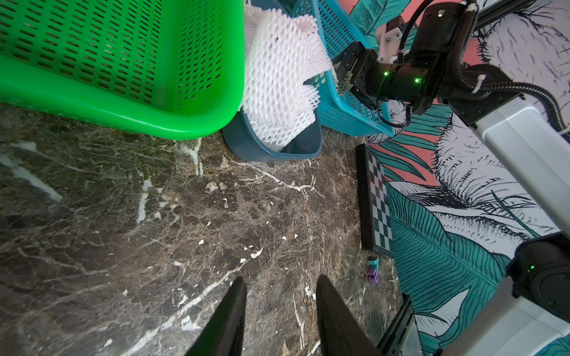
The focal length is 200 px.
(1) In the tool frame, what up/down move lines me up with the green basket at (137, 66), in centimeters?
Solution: up by 8.7
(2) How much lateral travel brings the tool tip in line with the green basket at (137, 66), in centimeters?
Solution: left by 14.8
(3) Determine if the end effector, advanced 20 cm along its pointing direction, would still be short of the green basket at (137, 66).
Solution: No.
